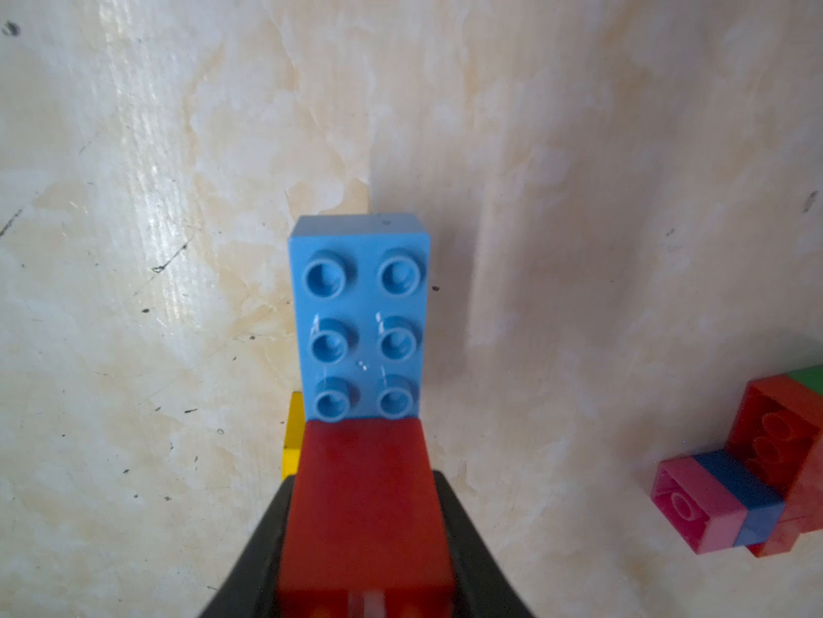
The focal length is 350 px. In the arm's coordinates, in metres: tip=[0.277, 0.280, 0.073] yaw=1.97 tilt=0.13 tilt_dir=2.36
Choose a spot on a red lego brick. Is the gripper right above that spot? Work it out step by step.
Red lego brick: pixel (363, 514)
Going straight down, the gripper lands at: (350, 354)
Offset right in the image: about -0.004 m
Offset up in the image: about 0.019 m, after correcting for the viewing angle (in raw pixels, the point is below the landing spot)
Image right, in the arm's axes = (cos(yaw), sin(yaw)) = (cos(1.97), sin(1.97)) = (-0.389, 0.921)
Image up, in the arm's axes = (-sin(yaw), cos(yaw)) = (-0.921, -0.389)
Move = offset right * image right + offset up * image up = -0.004 * (-0.389, 0.921) + 0.019 * (-0.921, -0.389) = (-0.016, -0.011) m
Goal = tip + move = (0.277, 0.280) + (-0.016, -0.011) = (0.261, 0.269) m
Length of the move = sqrt((-0.016)^2 + (-0.011)^2) = 0.019 m
Lined up (within 0.02 m)? 0.019 < 0.02, so yes
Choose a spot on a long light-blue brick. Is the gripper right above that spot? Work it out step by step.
Long light-blue brick: pixel (361, 315)
Going straight down, the gripper lands at: (350, 354)
Offset right in the image: about -0.001 m
Offset up in the image: about 0.048 m
Image right, in the arm's axes = (cos(yaw), sin(yaw)) = (cos(1.97), sin(1.97)) = (-0.389, 0.921)
Image up, in the arm's axes = (-sin(yaw), cos(yaw)) = (-0.921, -0.389)
Move = offset right * image right + offset up * image up = -0.001 * (-0.389, 0.921) + 0.048 * (-0.921, -0.389) = (-0.044, -0.020) m
Goal = tip + move = (0.277, 0.280) + (-0.044, -0.020) = (0.233, 0.260) m
Length of the move = sqrt((-0.044)^2 + (-0.020)^2) = 0.048 m
Lined up (within 0.02 m)? 0.048 >= 0.02, so no
